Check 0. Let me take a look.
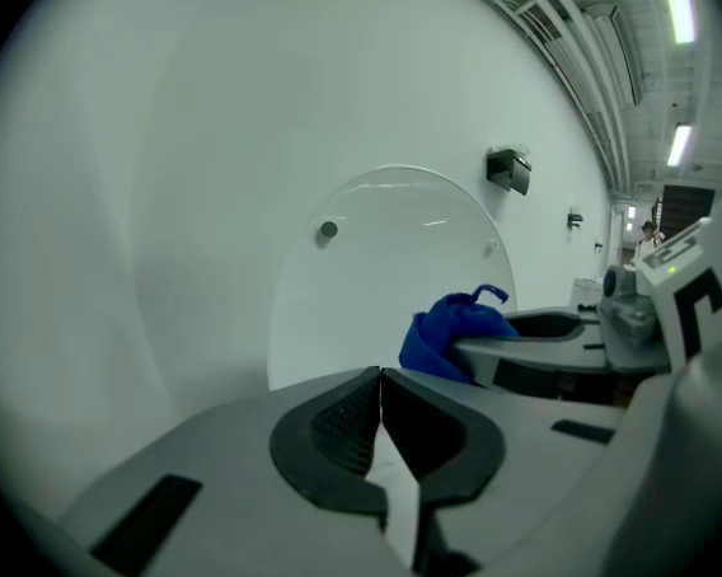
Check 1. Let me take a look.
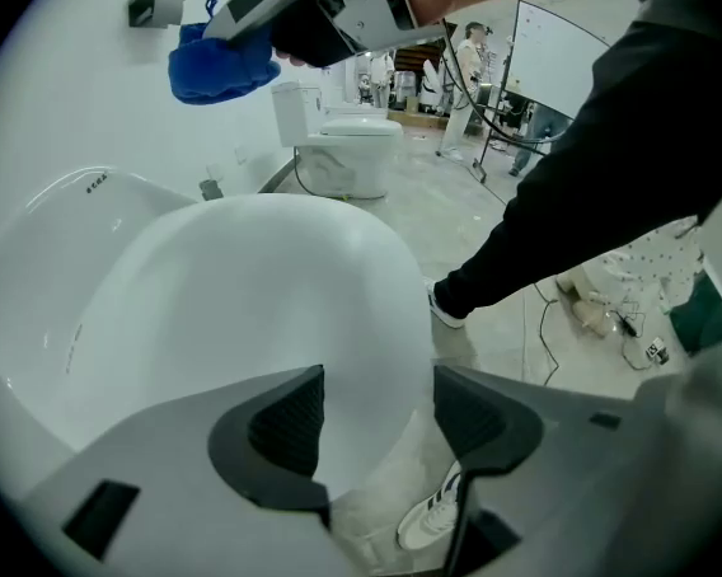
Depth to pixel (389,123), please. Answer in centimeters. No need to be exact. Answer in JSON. {"answer_cm": 81}
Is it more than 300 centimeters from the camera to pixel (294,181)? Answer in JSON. {"answer": false}
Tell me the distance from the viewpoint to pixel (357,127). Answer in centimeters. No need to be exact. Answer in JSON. {"answer_cm": 76}
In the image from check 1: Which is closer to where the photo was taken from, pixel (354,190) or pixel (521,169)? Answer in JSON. {"answer": "pixel (354,190)"}
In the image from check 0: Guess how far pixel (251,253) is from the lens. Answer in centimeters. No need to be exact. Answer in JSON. {"answer_cm": 40}
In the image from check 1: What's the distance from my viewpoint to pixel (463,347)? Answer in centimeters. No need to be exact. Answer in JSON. {"answer_cm": 57}
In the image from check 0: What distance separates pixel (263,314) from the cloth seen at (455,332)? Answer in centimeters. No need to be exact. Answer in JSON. {"answer_cm": 45}
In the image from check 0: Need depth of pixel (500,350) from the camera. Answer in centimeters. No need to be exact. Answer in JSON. {"answer_cm": 9}
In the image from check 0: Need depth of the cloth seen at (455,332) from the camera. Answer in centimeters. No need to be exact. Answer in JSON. {"answer_cm": 12}
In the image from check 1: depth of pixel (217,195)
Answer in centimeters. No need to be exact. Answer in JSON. {"answer_cm": 54}
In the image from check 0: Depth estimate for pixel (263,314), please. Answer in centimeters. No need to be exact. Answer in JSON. {"answer_cm": 45}
